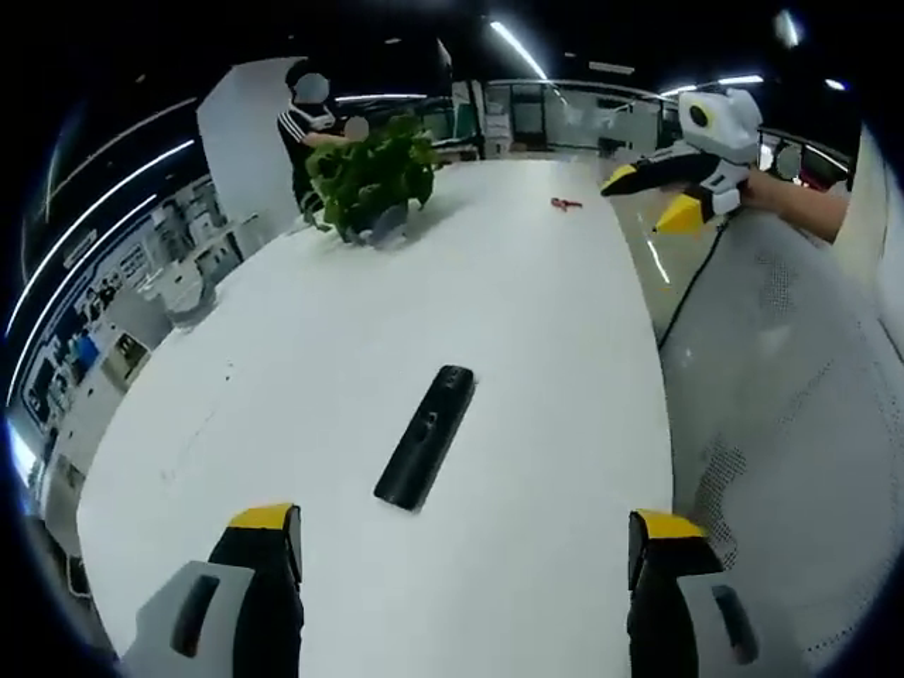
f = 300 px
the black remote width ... 0.041 m.
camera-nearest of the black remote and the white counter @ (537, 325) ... The black remote.
